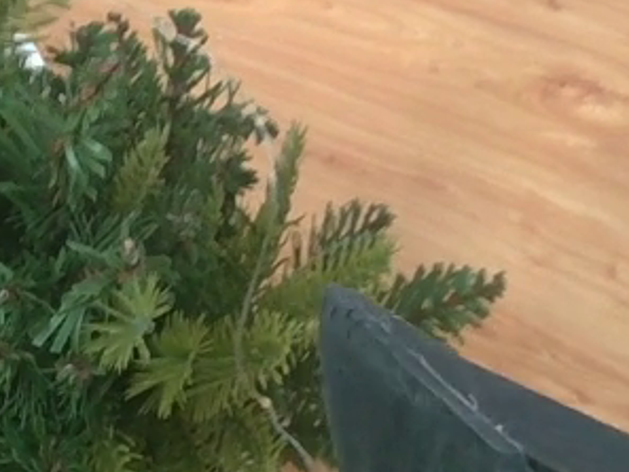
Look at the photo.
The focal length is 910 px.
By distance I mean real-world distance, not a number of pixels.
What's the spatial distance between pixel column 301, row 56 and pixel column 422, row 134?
10.1cm

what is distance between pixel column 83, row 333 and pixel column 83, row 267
1.4cm

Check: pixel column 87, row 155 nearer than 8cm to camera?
no

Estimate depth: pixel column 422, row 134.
61.6cm

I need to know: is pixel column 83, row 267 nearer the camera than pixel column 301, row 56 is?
yes

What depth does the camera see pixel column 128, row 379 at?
19.9cm

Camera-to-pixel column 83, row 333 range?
18.6cm

